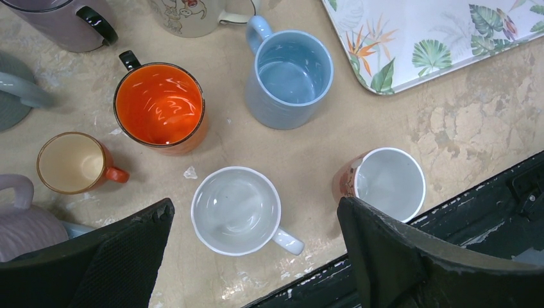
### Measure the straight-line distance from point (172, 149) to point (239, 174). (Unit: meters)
0.076 m

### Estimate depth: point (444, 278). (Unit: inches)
2.6 in

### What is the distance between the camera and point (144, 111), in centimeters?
32.5 cm

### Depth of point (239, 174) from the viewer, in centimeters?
30.7 cm

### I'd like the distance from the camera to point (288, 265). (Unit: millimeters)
357 mm

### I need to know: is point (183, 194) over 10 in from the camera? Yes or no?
yes

